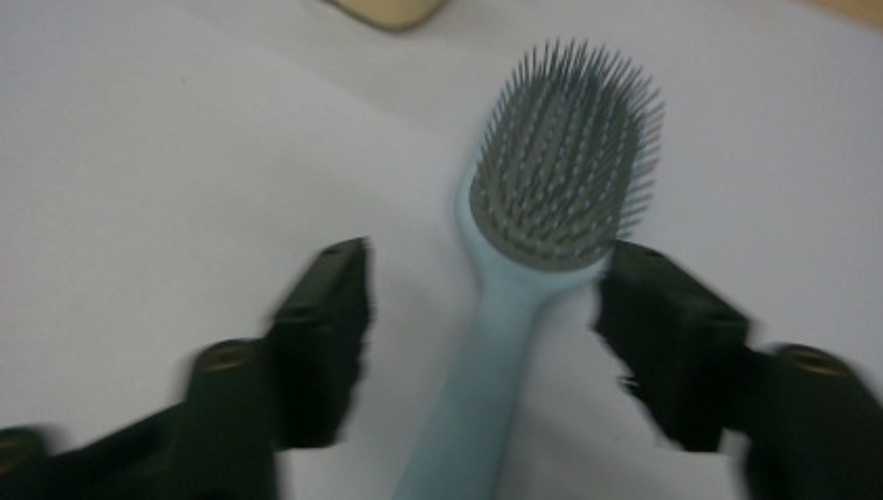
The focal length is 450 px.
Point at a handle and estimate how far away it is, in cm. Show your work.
Pixel: (452, 469)
Edge pixels: (444, 385), (511, 415)
Span in pixels = √((511 − 444)² + (415 − 385)²) = 73 px
Real span ≈ 2.6 cm
Depth = focal length × real span ÷ span in pixels = 450 × 2.6 ÷ 73 = 16.0 cm
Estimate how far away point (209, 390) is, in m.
0.06
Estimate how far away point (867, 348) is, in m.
0.19
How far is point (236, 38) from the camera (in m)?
0.23
